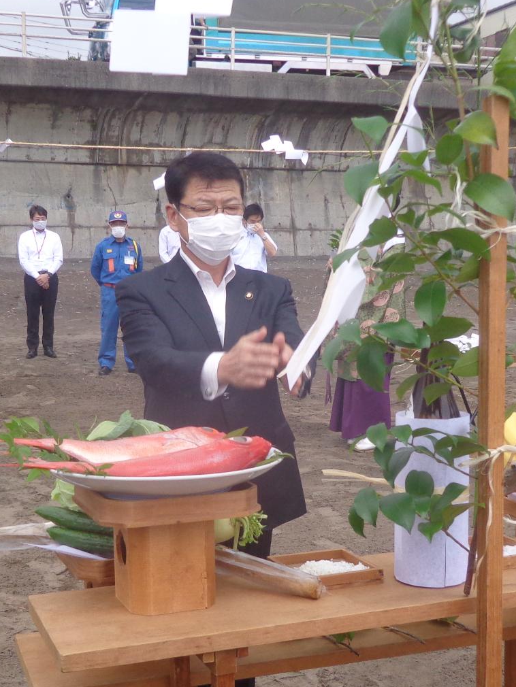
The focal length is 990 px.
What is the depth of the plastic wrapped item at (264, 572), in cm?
189.7
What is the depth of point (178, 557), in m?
1.748
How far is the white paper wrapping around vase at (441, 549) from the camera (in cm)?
189.5
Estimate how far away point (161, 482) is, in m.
1.715
